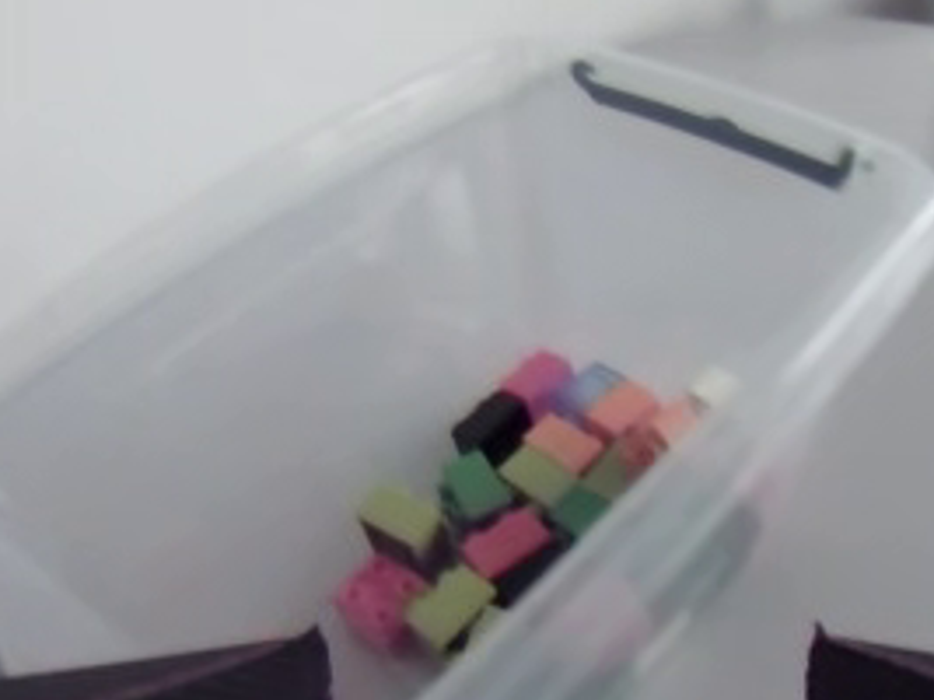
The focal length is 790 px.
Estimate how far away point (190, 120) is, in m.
0.454
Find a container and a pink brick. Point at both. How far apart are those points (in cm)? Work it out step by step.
Container: pixel (585, 208), depth ≈ 31.8 cm
Pink brick: pixel (515, 537), depth ≈ 30.9 cm
Difference across the image ≈ 13.7 cm
Depth difference = 31.8 - 30.9 = 0.9 cm
Straight-line distance = sqrt(difference across the image^2 + depth difference^2) = sqrt(13.7^2 + 0.9^2) = 13.7 cm
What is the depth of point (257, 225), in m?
0.237
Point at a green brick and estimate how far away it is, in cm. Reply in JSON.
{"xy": [533, 470], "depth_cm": 32.9}
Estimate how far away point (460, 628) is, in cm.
28.7
